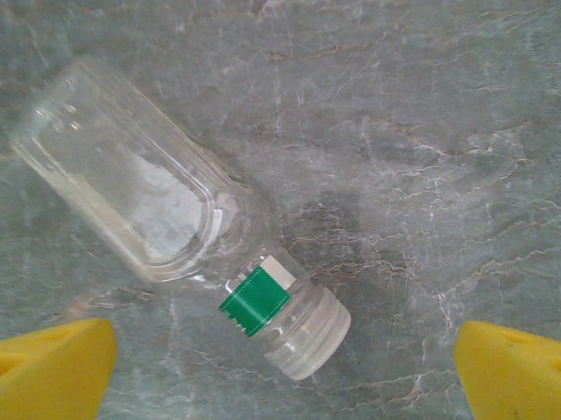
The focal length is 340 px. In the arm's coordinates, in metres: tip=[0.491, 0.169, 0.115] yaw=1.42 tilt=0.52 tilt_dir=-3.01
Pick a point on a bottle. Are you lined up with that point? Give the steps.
Bottle: at (184, 222)
Where the gripper would land: (304, 297)
Gap right in the image ≈ -0.048 m
Gap up in the image ≈ 0.031 m
Image right, in the arm's axes = (cos(yaw), sin(yaw)) = (cos(1.42), sin(1.42)) = (0.150, 0.989)
Image up, in the arm's axes = (-sin(yaw), cos(yaw)) = (-0.989, 0.150)
Move = gap right · image right + gap up · image up = -0.048 · (0.150, 0.989) + 0.031 · (-0.989, 0.150) = (-0.038, -0.043) m
Target = tip + move = (0.491, 0.169) + (-0.038, -0.043) = (0.453, 0.126) m
Distance to move = √((-0.038)² + (-0.043)²) = 0.057 m
Lined up (within 0.02 m)? 0.057 ≥ 0.02, so no
